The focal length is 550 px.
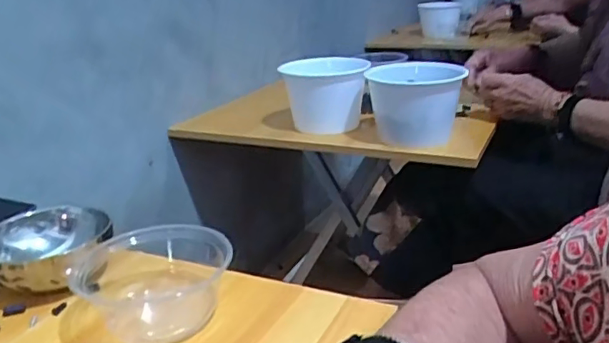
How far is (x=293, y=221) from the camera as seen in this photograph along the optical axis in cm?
159.5

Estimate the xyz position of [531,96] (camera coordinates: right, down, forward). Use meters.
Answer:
(0.378, -0.126, 0.921)

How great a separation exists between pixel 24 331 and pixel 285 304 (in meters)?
0.237

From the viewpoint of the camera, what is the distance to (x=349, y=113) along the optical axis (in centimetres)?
103.9

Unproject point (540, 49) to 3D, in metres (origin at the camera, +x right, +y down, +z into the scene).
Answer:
(0.471, -0.243, 1.101)

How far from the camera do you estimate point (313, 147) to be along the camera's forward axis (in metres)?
0.956

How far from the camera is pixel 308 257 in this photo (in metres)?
1.296

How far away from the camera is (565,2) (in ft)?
6.347

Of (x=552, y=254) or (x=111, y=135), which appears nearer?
(x=552, y=254)

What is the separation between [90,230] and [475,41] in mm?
1579

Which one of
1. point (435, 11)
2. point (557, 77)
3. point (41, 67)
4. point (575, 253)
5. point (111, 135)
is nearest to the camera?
point (575, 253)

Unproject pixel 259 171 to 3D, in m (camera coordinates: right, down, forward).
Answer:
(-0.108, -0.001, 1.331)

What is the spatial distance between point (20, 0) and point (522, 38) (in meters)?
1.347

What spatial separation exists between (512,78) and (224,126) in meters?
0.523

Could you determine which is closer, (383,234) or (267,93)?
(383,234)

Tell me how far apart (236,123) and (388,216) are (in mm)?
335

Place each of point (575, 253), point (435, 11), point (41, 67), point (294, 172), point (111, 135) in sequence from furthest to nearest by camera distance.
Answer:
1. point (435, 11)
2. point (294, 172)
3. point (111, 135)
4. point (41, 67)
5. point (575, 253)

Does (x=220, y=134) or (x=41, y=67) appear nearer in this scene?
(x=41, y=67)

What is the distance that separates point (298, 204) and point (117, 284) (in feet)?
3.202

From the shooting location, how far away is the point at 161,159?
42.06 inches

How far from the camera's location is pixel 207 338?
0.473 m

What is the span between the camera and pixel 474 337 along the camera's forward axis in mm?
323

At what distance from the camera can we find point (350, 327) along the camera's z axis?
1.587ft
